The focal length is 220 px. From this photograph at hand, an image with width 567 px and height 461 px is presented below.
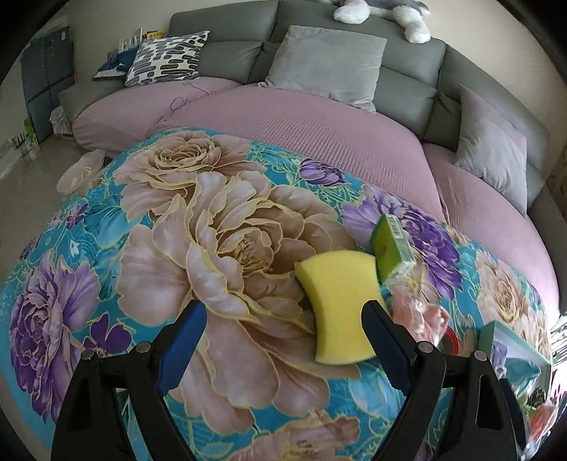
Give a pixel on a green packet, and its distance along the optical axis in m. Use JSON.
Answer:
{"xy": [392, 245], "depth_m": 0.200}

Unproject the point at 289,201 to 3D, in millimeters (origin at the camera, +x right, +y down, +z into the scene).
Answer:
(9, -53, 269)

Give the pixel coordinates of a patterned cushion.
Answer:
(167, 57)

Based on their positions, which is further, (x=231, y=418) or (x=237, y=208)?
(x=237, y=208)

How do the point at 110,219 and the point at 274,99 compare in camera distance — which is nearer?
the point at 110,219

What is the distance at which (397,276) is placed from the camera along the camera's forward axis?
20.4cm

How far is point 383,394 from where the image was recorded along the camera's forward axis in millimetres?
147

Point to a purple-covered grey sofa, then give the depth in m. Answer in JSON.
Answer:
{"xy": [319, 117], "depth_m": 0.461}

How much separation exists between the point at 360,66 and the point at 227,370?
2.836 ft

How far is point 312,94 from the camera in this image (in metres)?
0.576

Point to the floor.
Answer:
(21, 170)

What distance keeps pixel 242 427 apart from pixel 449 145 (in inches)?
39.32

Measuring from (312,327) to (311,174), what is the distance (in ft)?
0.718

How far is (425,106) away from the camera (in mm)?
593

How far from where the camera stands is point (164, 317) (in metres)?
0.168

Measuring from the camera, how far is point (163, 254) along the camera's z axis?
0.199 meters

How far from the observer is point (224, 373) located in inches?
5.93

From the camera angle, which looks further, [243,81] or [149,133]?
[243,81]

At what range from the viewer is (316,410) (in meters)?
0.139

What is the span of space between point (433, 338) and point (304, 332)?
0.124 metres

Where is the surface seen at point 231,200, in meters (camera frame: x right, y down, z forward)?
(-0.062, -0.053, 0.254)

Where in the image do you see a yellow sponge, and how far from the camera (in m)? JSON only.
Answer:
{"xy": [338, 307], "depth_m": 0.163}
